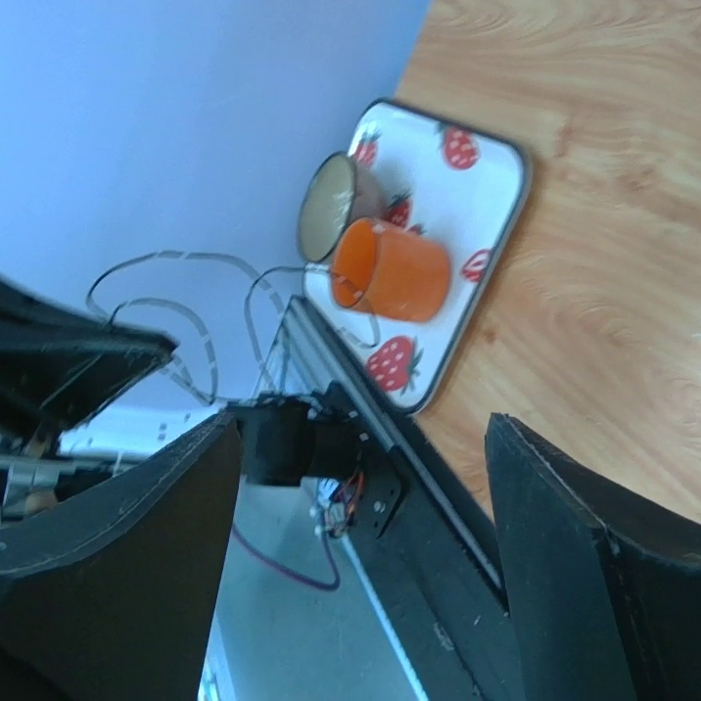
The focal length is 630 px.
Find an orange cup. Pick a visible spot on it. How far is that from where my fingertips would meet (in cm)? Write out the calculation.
Where the fingertips would meet: at (361, 419), depth: about 14.9 cm
Orange cup: at (392, 263), depth: about 55.7 cm
Forward = object depth - fingertip depth = 55.7 - 14.9 = 40.8 cm
Right of the fingertips: about 2.6 cm
Down from the fingertips: about -9.0 cm
Straight-line distance = sqrt(forward^2 + right^2 + down^2) = sqrt(40.8^2 + 2.6^2 + (-9.0)^2) = 41.9 cm
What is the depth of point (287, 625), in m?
0.745
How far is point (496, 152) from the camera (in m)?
0.558
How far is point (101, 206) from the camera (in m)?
0.759
